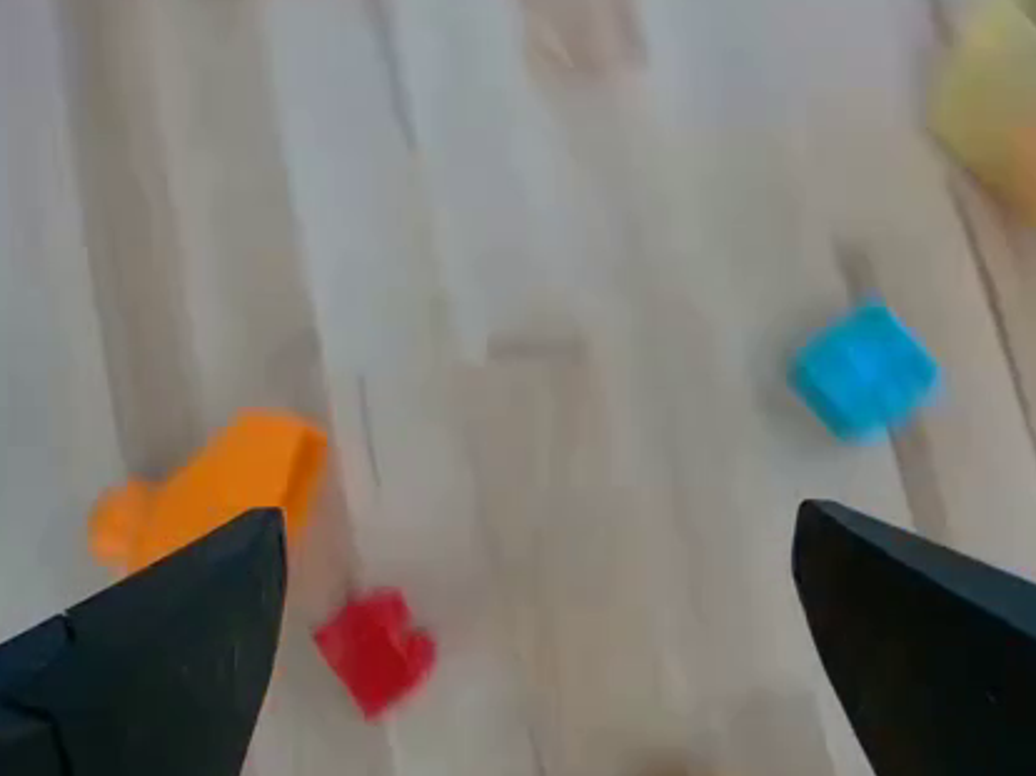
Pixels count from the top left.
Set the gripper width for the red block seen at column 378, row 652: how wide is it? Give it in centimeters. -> About 2.6 cm.
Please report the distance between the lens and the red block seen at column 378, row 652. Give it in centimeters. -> Somewhere near 23.3 cm.
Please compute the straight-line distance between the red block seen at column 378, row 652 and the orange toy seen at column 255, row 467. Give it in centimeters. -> ~6.6 cm
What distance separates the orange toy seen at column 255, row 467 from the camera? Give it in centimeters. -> I'd estimate 24.4 cm.
